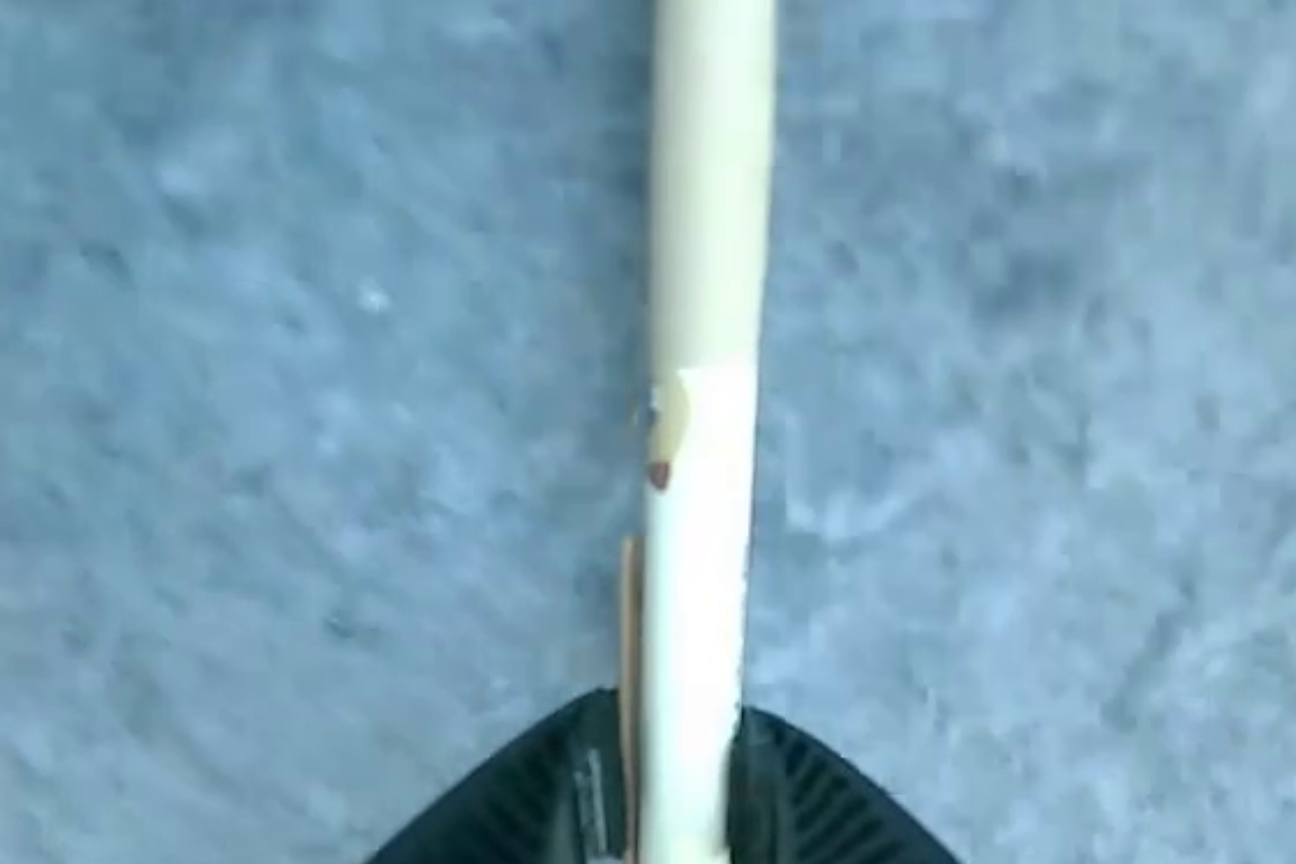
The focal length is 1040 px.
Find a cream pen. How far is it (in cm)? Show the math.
Position in the image: (708, 444)
Endpoints: (646, 494), (752, 500)
Apparent size = sqrt((752 - 646)^2 + (500 - 494)^2) = 106 px
Actual size: about 1.1 cm
Depth = focal length * actual size / apparent size = 1040 * 1.1 / 106 = 10.8 cm
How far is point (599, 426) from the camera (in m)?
0.122
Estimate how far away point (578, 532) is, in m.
0.127
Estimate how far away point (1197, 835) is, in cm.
14.2
